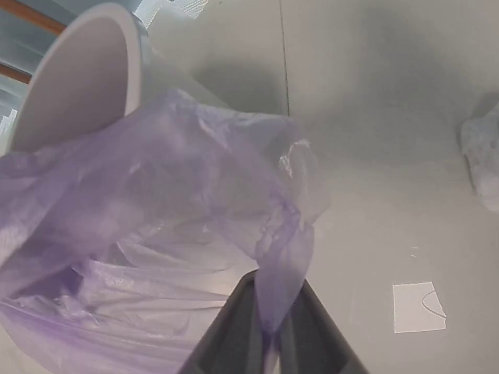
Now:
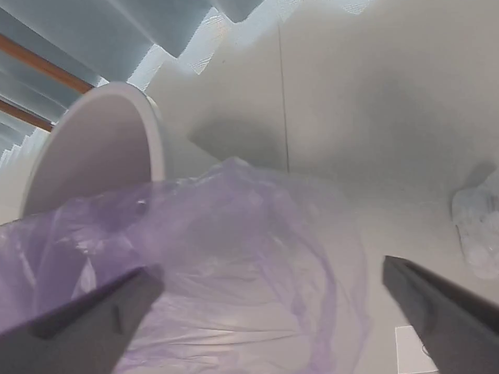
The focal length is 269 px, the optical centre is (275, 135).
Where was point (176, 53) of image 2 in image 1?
out of view
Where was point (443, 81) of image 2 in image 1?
[450, 14]
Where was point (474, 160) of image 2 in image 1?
[482, 92]
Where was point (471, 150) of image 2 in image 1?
[479, 81]
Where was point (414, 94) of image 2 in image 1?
[419, 26]
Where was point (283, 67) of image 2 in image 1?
[283, 4]
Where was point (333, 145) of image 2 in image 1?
[336, 78]
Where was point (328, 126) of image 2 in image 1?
[330, 59]
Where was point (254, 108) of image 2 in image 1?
[253, 45]
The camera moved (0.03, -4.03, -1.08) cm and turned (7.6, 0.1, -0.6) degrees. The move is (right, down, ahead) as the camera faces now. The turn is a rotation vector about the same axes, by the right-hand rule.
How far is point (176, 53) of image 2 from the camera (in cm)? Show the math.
In image 1: out of view, so can't triangulate
Depth ≈ 52.8 cm
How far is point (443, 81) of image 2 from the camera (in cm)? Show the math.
In image 1: (450, 14)
Lens distortion: too large to triangulate
Depth ≈ 31.5 cm
